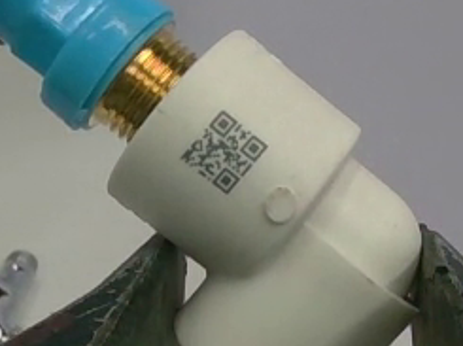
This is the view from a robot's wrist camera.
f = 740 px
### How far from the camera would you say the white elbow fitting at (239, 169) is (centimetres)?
Roughly 11.8 centimetres.

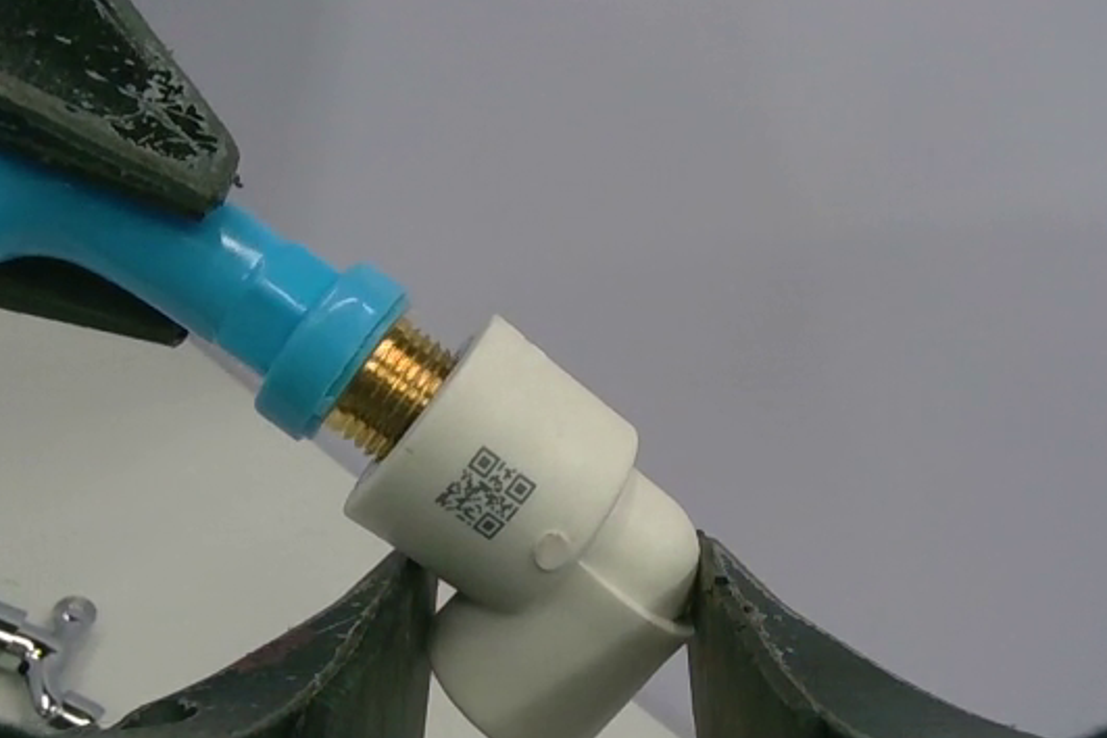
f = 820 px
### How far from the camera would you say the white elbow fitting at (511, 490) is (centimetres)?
Roughly 11.9 centimetres.

